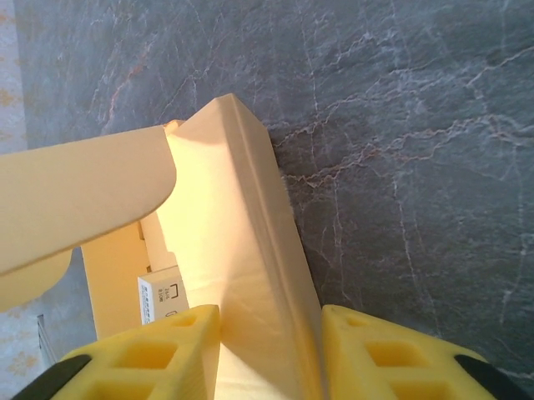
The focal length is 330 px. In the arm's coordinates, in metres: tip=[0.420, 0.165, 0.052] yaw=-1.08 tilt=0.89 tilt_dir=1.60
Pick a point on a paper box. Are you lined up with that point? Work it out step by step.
Paper box: at (225, 234)
Spot straight below the gripper: (271, 319)
Gap right in the picture ~ -0.016 m
Gap up in the picture ~ 0.022 m
Picture right, in the arm's axes = (cos(yaw), sin(yaw)) = (cos(-1.08), sin(-1.08)) = (0.471, -0.882)
Picture up, in the arm's axes = (-sin(yaw), cos(yaw)) = (0.882, 0.471)
Move = gap right * picture right + gap up * picture up = -0.016 * (0.471, -0.882) + 0.022 * (0.882, 0.471) = (0.012, 0.024) m
New position = tip + move = (0.420, 0.165) + (0.012, 0.024) = (0.432, 0.189) m
Length of the move = sqrt(0.012**2 + 0.024**2) = 0.027 m
Lined up (within 0.02 m)? 0.027 >= 0.02, so no
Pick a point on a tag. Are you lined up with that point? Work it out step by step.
Tag: at (162, 295)
Spot straight below the gripper: (271, 319)
Gap right in the picture ~ -0.094 m
Gap up in the picture ~ -0.023 m, after correcting for the viewing angle (in raw pixels, the point is above the landing spot)
Picture right, in the arm's axes = (cos(yaw), sin(yaw)) = (cos(-1.08), sin(-1.08)) = (0.471, -0.882)
Picture up, in the arm's axes = (-sin(yaw), cos(yaw)) = (0.882, 0.471)
Move = gap right * picture right + gap up * picture up = -0.094 * (0.471, -0.882) + (-0.023) * (0.882, 0.471) = (-0.065, 0.072) m
New position = tip + move = (0.420, 0.165) + (-0.065, 0.072) = (0.355, 0.237) m
Length of the move = sqrt((-0.065)**2 + 0.072**2) = 0.097 m
Lined up (within 0.02 m)? 0.097 >= 0.02, so no
